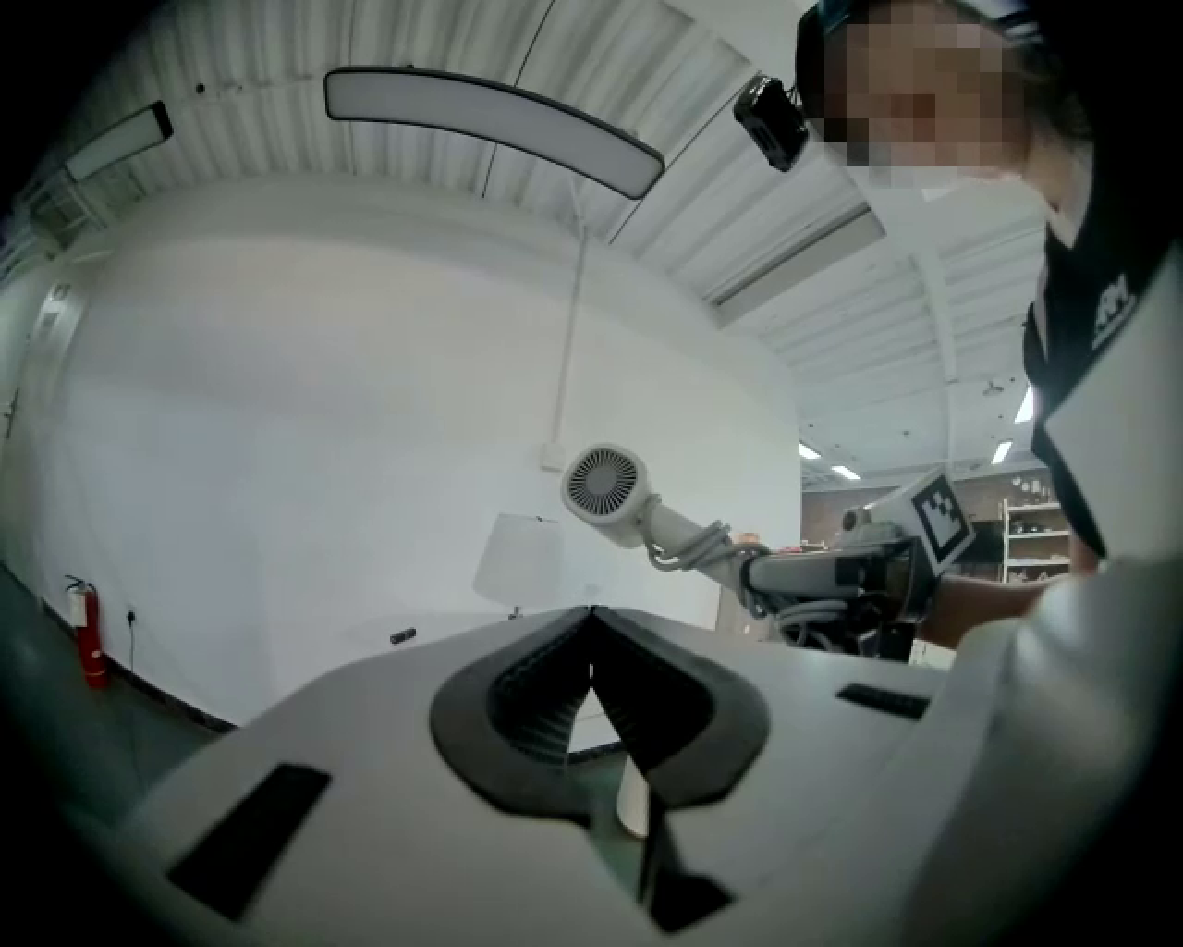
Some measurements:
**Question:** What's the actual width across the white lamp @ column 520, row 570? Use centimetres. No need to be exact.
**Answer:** 16 cm

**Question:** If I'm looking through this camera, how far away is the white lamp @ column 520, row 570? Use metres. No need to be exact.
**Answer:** 0.52 m

